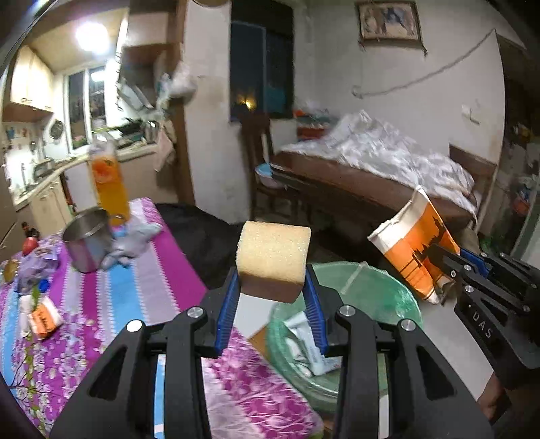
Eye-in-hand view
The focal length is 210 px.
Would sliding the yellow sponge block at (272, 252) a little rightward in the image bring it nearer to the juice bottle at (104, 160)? no
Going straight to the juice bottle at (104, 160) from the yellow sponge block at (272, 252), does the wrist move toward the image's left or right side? left
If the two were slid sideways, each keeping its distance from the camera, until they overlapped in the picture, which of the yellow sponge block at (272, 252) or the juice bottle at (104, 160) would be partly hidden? the juice bottle
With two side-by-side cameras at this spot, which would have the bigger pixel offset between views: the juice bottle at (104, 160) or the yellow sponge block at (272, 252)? the yellow sponge block
